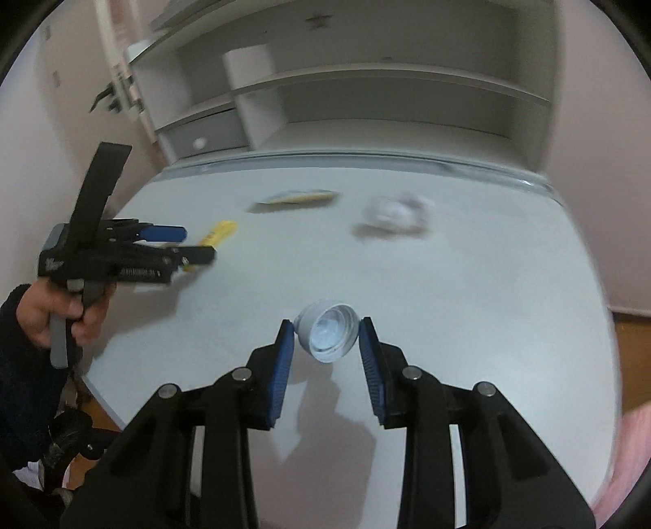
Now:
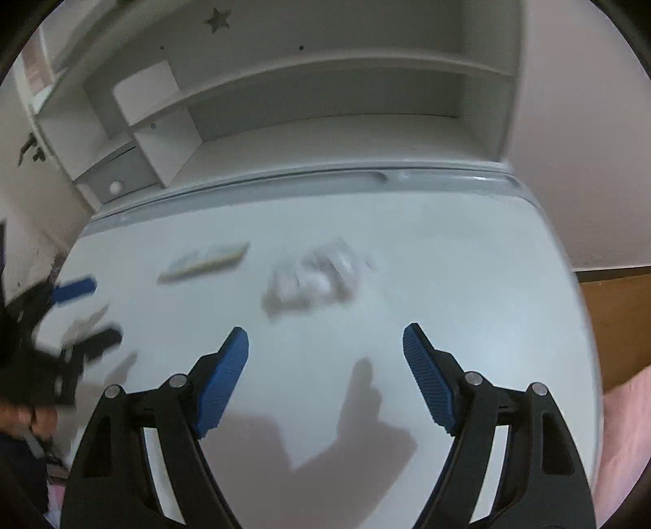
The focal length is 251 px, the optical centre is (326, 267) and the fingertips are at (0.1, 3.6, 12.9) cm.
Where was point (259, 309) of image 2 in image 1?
[348, 235]
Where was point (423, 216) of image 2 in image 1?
[477, 196]
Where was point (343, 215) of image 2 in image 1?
[416, 185]
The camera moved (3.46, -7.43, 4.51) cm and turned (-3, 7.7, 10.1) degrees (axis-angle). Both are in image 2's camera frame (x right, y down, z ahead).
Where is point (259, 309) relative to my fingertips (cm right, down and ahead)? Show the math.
Match in image 1: (348, 235)
Lens distortion: small
With the camera's turn undone = (348, 235) rotated by (3, -7.7, -10.1) degrees = (307, 221)
Disparity in y = 221 - 309 = -88 px
Pixels from centre = 221 - 267 = -46 px
Depth = (focal length * move down - pixels from centre * move ahead) / disparity = (251 * (-7.43) - (-46) * 4.51) / (-88) = (-1864.93 - (-207.46)) / (-88) = -1657.47 / (-88) = 18.8 cm
Right of the camera ≈ -5.2 cm
Down from the camera ≈ 3.3 cm
From the fingertips = (right, down, depth) - fingertips = (-5.2, 3.3, 18.8) - (0.1, 3.6, 12.9) = (-5.3, -0.3, 5.9) cm
Is that point where the fingertips would close? no
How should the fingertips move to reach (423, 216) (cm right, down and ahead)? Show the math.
Match in image 1: (477, 196)
Lens distortion: too large to triangulate
Depth ≈ 21.0 cm
Right of the camera ≈ 8.7 cm
Down from the camera ≈ -4.5 cm
From the fingertips = (right, down, depth) - fingertips = (8.7, -4.5, 21.0) - (0.1, 3.6, 12.9) = (8.6, -8.1, 8.1) cm
Is that point where the fingertips would close? no
